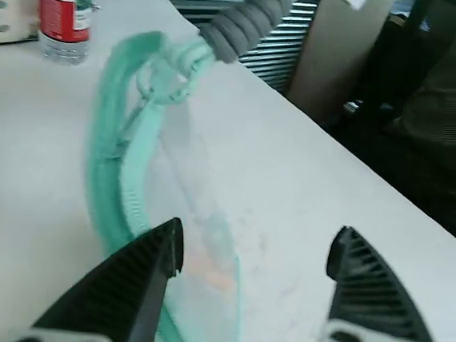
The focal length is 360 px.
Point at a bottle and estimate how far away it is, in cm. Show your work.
Location: (64, 16)
Edges: (39, 21), (90, 21)
Span in pixels = 90 - 39 = 51 px
Actual span: about 5.8 cm
Distance from the camera = focal length * actual span / span in pixels = 360 * 5.8 / 51 = 40.9 cm
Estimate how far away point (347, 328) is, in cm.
8.0
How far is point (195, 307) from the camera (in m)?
0.292
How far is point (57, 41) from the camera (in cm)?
44.3
